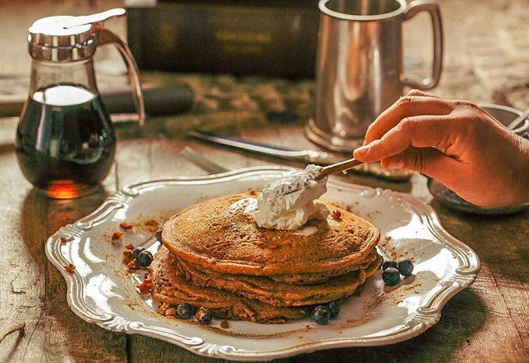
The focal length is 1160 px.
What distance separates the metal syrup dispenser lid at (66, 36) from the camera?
~84.2 centimeters
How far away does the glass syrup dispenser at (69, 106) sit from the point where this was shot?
~87.2 centimeters
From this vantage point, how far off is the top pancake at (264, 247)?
~74.6 centimeters
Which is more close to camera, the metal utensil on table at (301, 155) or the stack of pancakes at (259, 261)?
the stack of pancakes
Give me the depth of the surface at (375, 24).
~97.6 centimeters
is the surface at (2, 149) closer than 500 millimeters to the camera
no
